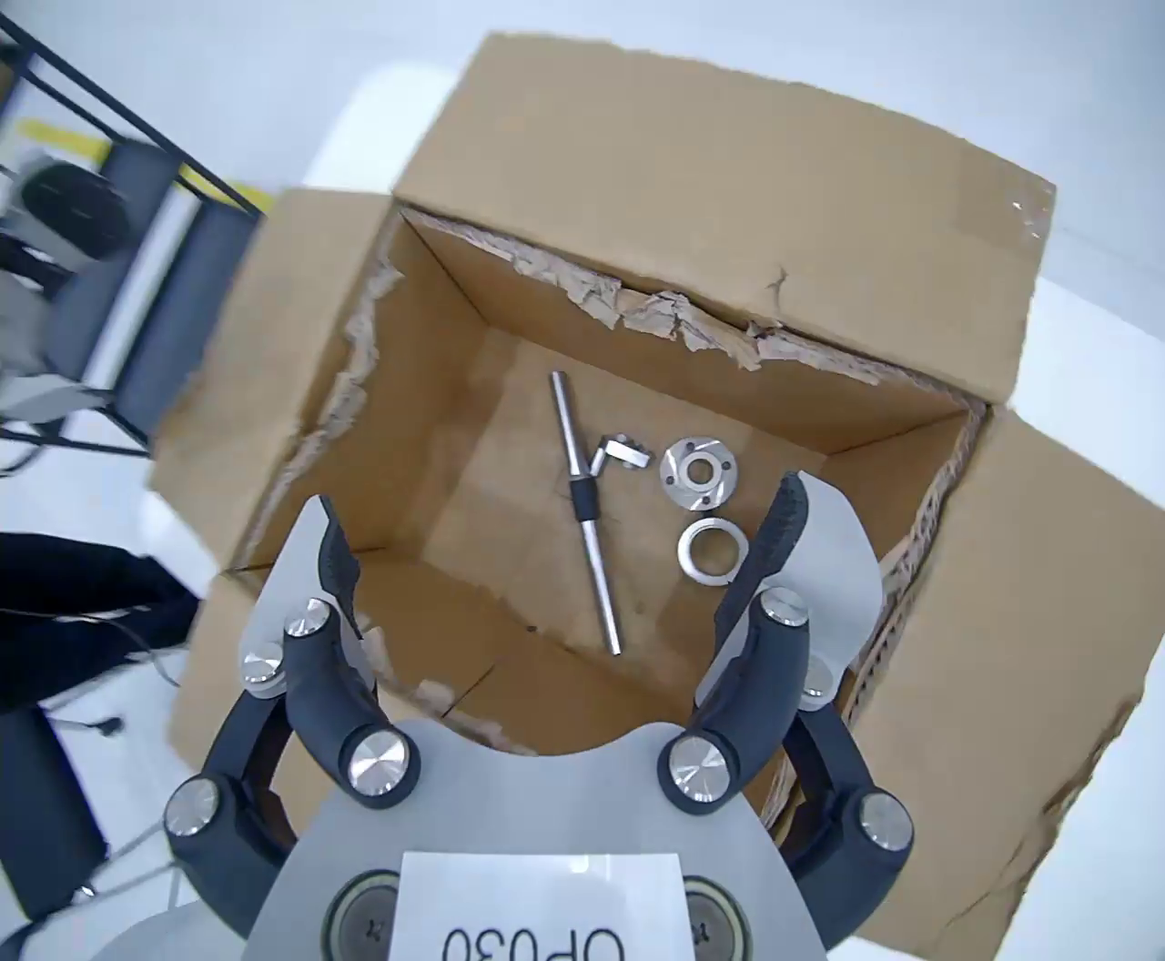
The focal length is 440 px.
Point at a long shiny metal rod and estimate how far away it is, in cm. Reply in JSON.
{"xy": [576, 461], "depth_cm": 34.3}
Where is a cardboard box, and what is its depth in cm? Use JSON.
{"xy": [795, 275], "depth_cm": 18.3}
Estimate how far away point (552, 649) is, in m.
0.329
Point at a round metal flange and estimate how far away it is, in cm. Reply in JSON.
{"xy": [693, 495], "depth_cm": 32.7}
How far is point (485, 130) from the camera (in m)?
0.222
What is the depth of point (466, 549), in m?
0.369
